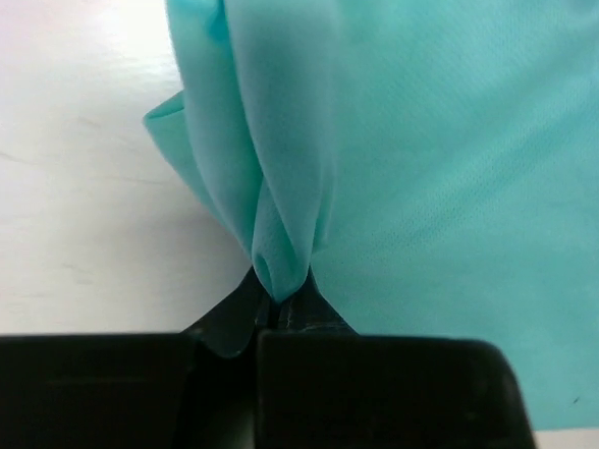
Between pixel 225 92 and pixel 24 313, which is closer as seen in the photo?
pixel 225 92

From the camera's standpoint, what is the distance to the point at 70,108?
15.0cm

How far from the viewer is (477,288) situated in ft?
0.558

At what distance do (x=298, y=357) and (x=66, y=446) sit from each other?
18mm

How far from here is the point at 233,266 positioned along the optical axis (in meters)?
0.178

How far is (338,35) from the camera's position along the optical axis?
131 millimetres

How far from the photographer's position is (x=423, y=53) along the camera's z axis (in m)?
0.139

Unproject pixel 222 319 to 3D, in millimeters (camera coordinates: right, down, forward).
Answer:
(-17, 21, 88)

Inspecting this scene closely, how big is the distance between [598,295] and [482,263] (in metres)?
0.061

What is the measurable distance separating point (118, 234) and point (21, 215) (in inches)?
1.52

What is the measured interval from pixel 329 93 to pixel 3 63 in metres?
0.119

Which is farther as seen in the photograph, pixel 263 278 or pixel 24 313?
pixel 24 313

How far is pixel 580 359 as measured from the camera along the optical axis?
7.30 inches

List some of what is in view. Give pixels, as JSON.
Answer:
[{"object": "bunched cloth", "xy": [287, 178]}]

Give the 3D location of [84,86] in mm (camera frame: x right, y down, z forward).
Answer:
(-81, -52, 148)

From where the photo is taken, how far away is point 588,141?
0.156 metres

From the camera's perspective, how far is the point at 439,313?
0.172 m

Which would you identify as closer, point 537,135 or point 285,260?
point 285,260
